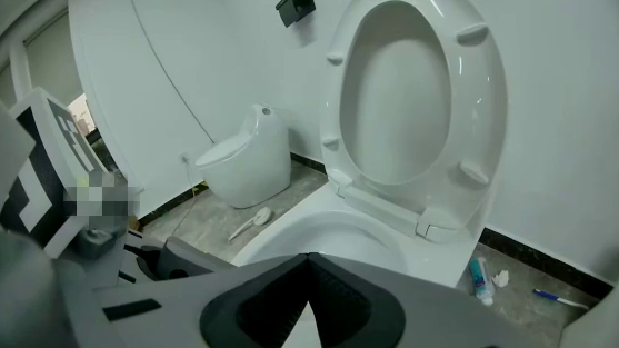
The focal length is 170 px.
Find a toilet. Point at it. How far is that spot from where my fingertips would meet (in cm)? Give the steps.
Where the fingertips would meet: at (299, 250), depth ≈ 10.7 cm
Toilet: at (248, 168), depth ≈ 101.4 cm
Forward = object depth - fingertip depth = 101.4 - 10.7 = 90.7 cm
Right of the fingertips ≈ -38.1 cm
Down from the fingertips ≈ -7.2 cm
Total distance = √(forward² + right² + down²) = √(90.7² + (-38.1)² + (-7.2)²) = 98.6 cm
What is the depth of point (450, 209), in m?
0.221
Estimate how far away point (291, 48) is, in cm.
88.1
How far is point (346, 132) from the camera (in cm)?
36.1
